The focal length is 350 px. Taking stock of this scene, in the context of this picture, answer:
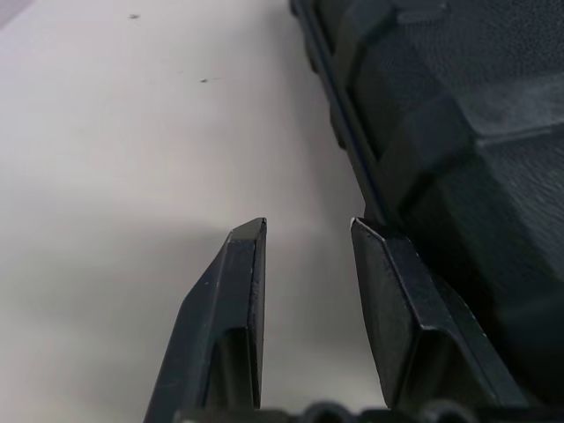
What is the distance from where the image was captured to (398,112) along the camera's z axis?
0.077 m

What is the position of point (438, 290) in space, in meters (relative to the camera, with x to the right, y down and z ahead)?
(0.029, 0.015, 0.064)

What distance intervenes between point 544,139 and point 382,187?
1.37 inches

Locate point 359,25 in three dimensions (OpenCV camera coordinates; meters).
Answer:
(0.020, -0.048, 0.088)

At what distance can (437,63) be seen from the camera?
7.8cm

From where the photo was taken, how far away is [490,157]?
0.062 m

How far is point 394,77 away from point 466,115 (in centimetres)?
2.2

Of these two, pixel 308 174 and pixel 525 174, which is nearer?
pixel 525 174

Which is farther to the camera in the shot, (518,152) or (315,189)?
(315,189)

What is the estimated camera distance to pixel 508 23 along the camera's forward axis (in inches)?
3.28

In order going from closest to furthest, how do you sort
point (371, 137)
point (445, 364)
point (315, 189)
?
1. point (445, 364)
2. point (371, 137)
3. point (315, 189)

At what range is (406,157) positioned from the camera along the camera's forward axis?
0.074 meters

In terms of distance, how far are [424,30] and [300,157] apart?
0.189 ft

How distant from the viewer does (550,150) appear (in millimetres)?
63

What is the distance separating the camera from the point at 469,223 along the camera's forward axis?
65 millimetres

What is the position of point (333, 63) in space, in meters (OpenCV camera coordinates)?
(0.017, -0.048, 0.112)

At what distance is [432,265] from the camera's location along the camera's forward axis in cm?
7.5

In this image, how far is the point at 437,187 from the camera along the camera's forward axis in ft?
0.223

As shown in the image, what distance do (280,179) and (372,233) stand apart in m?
0.051

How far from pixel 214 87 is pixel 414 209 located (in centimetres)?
10.8

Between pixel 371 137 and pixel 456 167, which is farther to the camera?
pixel 371 137

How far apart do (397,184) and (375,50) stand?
0.114ft

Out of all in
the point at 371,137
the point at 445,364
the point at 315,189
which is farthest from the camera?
the point at 315,189
